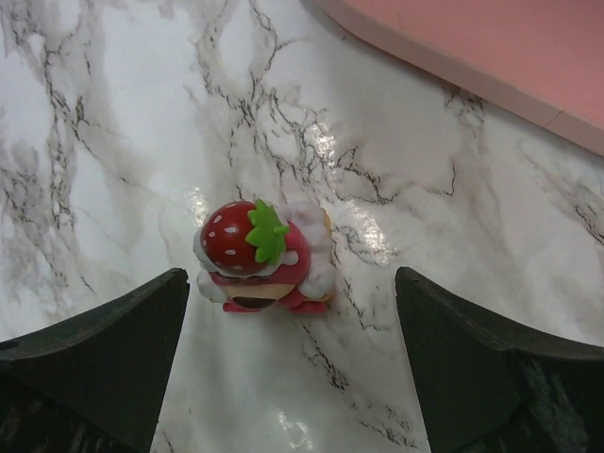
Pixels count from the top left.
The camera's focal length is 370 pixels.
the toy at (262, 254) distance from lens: 10.0 centimetres.
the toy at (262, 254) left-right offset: Left: 0.5 centimetres.
